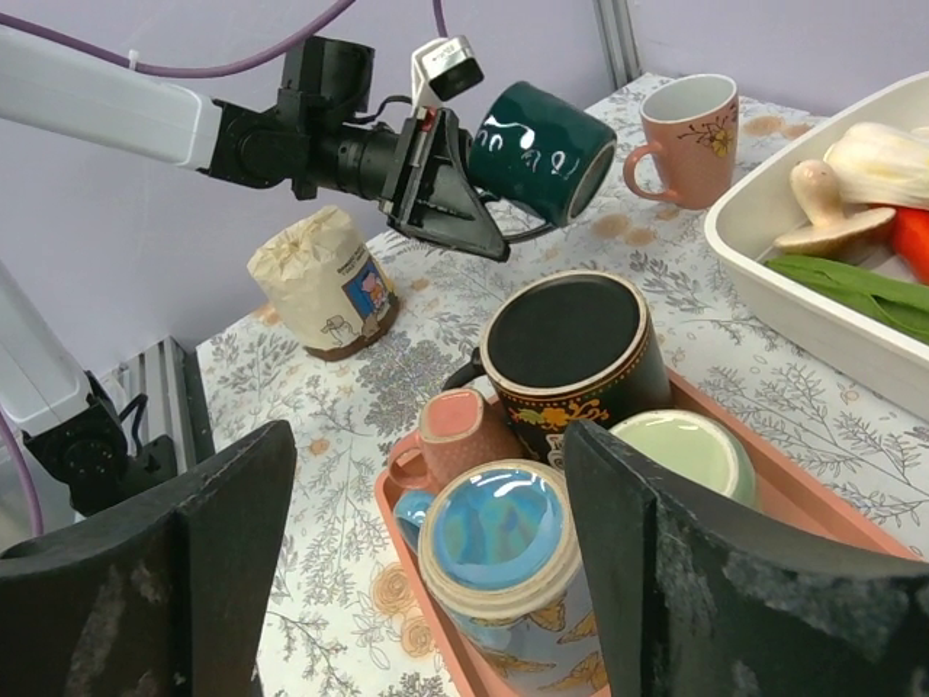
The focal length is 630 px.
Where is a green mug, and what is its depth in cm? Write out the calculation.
Location: (542, 145)
Endpoints: (481, 123), (601, 185)
Size in the image = sqrt((601 - 481)^2 + (185 - 123)^2) = 135 px
Actual size ≈ 10.1 cm
Depth = focal length * actual size / size in the image = 630 * 10.1 / 135 = 47.1 cm
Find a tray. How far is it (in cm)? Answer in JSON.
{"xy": [799, 501], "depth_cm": 35.4}
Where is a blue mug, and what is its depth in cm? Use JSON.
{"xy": [486, 533], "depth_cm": 29.4}
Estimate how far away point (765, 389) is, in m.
0.440
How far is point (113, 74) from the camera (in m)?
0.421
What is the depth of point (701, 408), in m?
0.407
